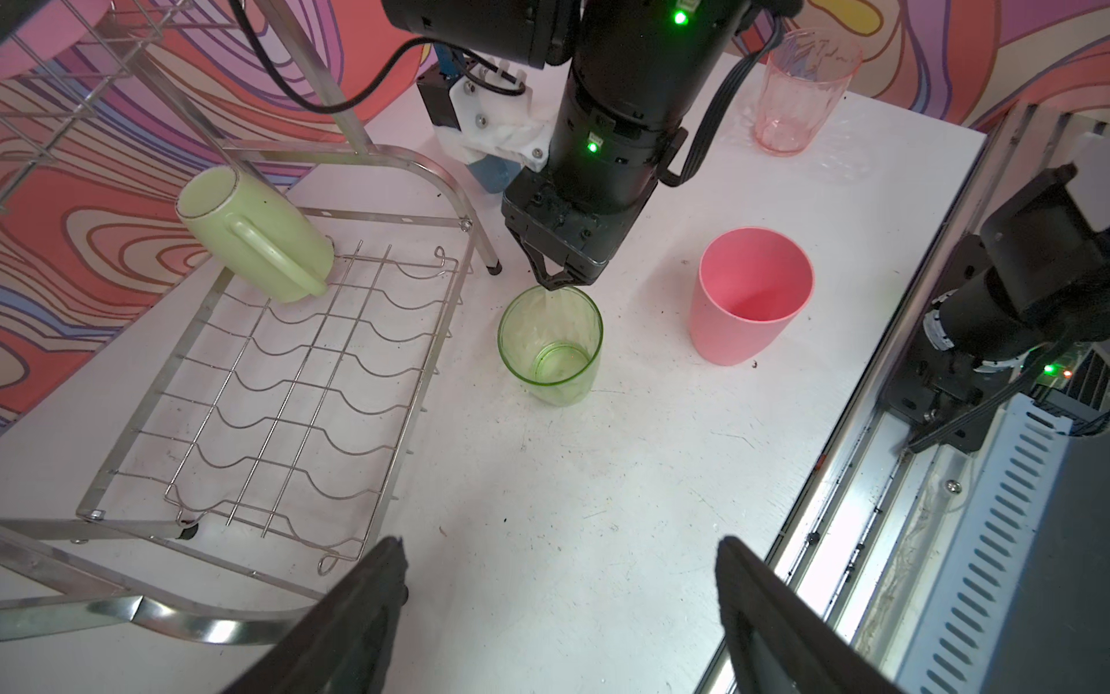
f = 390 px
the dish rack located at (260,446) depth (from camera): 40 centimetres
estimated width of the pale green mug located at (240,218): 8 centimetres
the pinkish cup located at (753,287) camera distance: 34 centimetres
